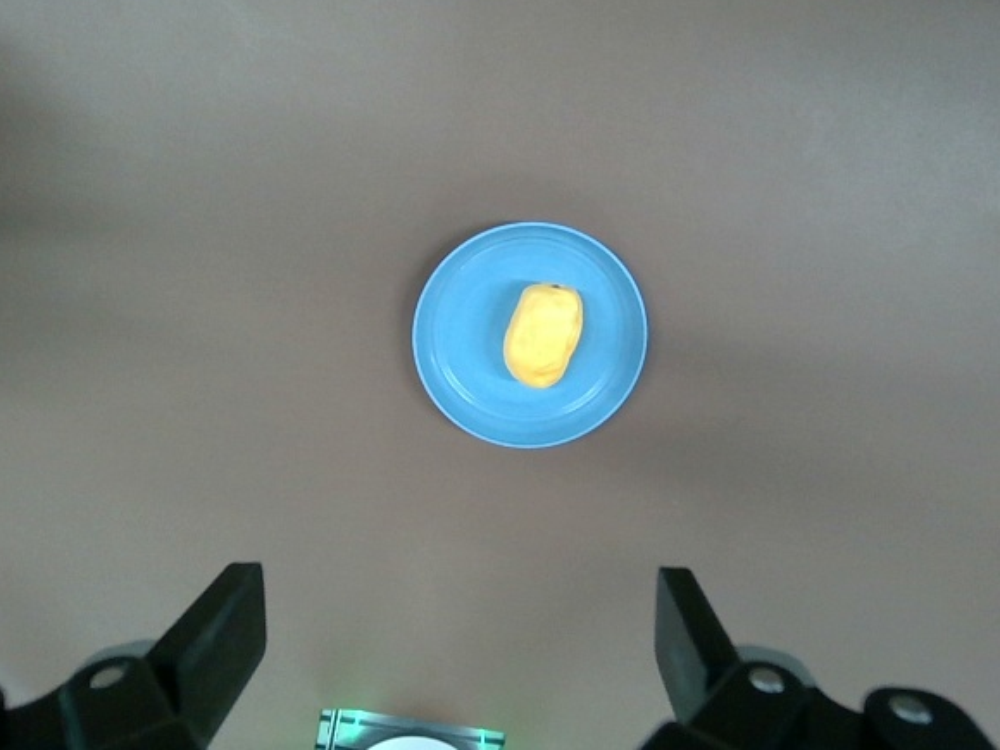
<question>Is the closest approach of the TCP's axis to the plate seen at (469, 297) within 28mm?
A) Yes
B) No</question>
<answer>B</answer>
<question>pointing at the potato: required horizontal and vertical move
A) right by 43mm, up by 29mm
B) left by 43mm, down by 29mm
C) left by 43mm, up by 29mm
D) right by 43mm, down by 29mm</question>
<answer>A</answer>
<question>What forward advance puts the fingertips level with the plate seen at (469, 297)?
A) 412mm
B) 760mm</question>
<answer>A</answer>
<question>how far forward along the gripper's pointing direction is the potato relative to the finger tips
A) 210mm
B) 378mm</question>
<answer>B</answer>
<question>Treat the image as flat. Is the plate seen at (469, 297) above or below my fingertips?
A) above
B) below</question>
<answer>A</answer>
